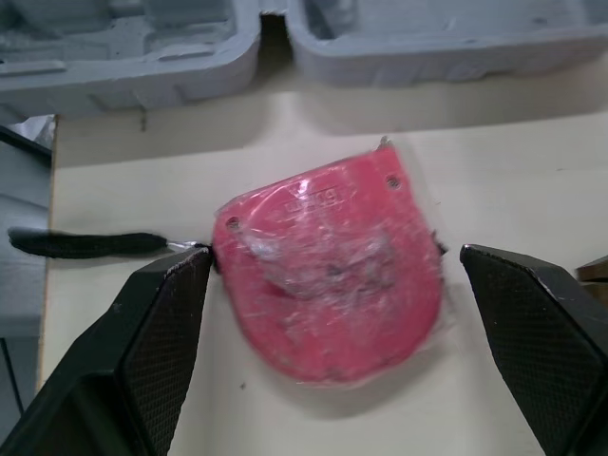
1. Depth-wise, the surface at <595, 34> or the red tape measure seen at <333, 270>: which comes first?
red tape measure seen at <333, 270>
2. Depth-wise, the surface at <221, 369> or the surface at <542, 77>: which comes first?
surface at <221, 369>
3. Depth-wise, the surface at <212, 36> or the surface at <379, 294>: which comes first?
surface at <379, 294>
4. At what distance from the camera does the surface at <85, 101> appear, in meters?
0.108
